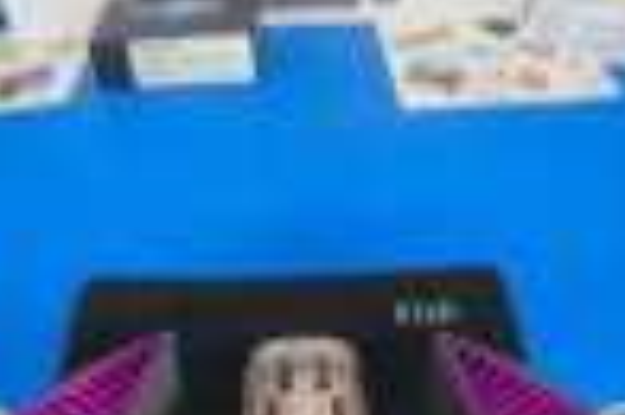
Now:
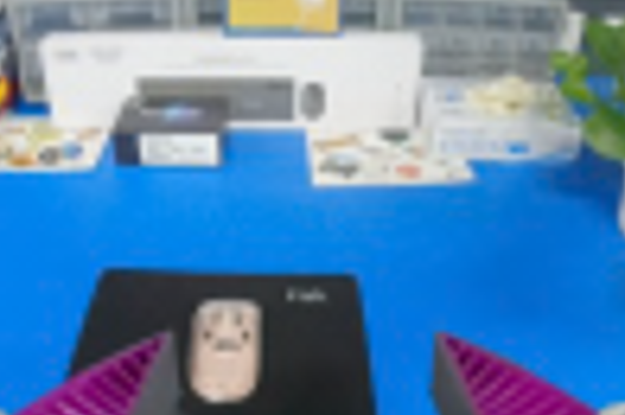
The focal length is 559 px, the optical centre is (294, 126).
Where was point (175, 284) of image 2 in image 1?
[203, 304]
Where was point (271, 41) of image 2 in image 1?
out of view
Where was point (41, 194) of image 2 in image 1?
[0, 141]
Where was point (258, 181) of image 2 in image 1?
[316, 102]
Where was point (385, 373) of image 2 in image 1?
out of view
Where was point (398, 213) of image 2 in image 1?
[536, 150]
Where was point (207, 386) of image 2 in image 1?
out of view
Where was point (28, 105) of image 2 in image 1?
out of view
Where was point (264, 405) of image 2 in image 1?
out of view
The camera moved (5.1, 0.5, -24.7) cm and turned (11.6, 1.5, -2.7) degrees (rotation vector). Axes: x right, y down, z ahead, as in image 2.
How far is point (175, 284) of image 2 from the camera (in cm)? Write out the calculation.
Same point in image 1: (203, 304)
Lens distortion: too large to triangulate
Estimated depth ≈ 53.0 cm
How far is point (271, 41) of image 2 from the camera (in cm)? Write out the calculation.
Same point in image 1: out of view, so can't triangulate
Estimated depth ≈ 73.8 cm
